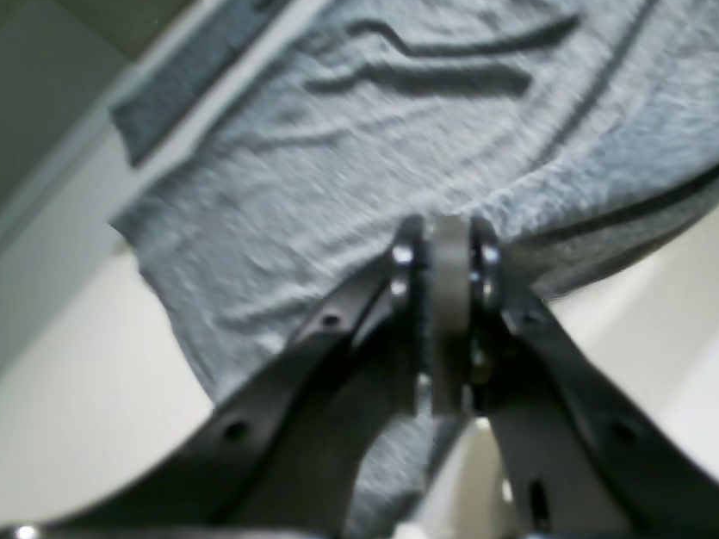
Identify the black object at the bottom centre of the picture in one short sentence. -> It is a gripper with two angled arms.
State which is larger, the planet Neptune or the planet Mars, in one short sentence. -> Neptune is larger than Mars.
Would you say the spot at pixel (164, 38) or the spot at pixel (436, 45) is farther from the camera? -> spot at pixel (164, 38)
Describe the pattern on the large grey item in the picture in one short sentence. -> It has a mottled, heathered pattern of lighter and darker grey.
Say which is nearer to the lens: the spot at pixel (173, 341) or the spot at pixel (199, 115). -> spot at pixel (173, 341)
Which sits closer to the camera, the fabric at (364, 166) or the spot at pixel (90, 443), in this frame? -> fabric at (364, 166)
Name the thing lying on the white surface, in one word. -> Cloth
